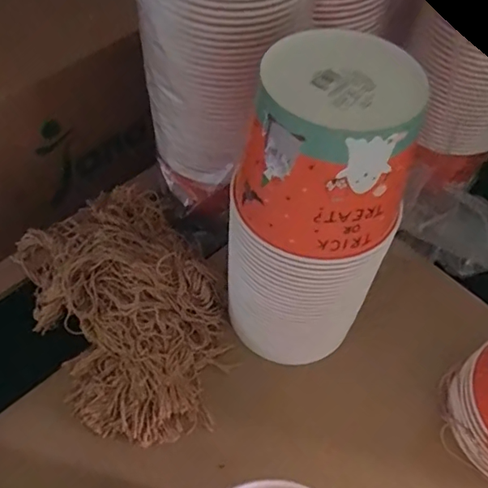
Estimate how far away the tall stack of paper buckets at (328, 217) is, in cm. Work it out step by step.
Edges: (354, 32), (280, 364)
Actual size ≈ 34.8 cm
Size in the image = √((354 − 280)² + (364 − 32)²) = 340 px
Focal length ≈ 510 px
Depth = focal length × actual size ÷ size in the image = 510 × 34.8 ÷ 340 = 52.2 cm
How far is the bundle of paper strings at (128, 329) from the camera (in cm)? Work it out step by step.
Edges: (99, 196), (209, 429)
Actual size ≈ 32.4 cm
Size in the image = √((209 − 99)² + (429 − 196)²) = 258 px
Depth = focal length × actual size ÷ size in the image = 510 × 32.4 ÷ 258 = 64.0 cm
